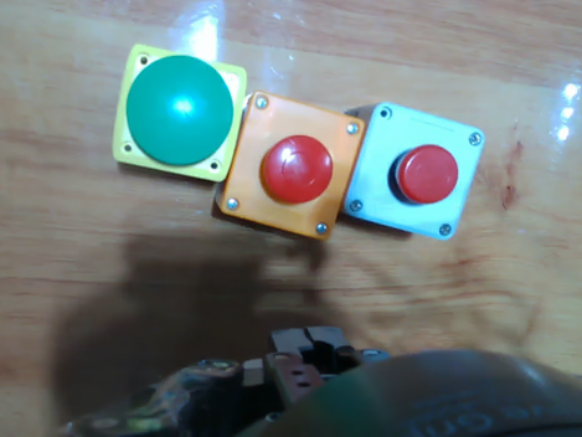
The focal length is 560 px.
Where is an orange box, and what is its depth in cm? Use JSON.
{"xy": [284, 189], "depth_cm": 32.6}
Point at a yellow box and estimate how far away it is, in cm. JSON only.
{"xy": [210, 169], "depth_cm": 34.2}
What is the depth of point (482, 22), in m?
0.406
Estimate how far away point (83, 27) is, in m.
0.391
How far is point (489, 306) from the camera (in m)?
0.435
